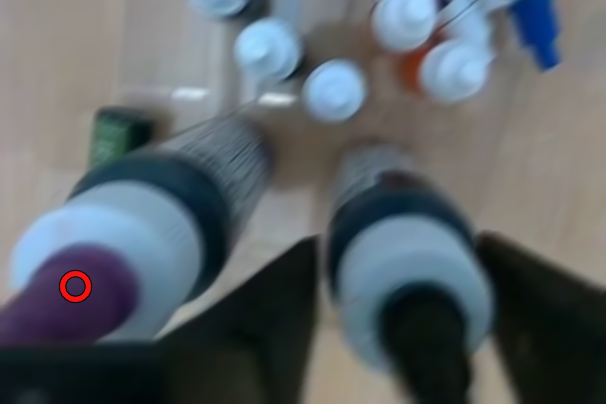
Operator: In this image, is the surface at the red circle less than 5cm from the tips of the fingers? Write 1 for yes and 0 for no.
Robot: 0
